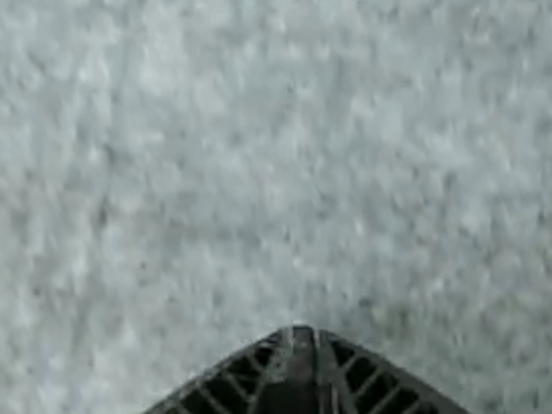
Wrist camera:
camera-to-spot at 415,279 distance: 0.128 m
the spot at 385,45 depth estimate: 0.131 m
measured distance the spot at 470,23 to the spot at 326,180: 0.030 m
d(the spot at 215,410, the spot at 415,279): 0.036 m
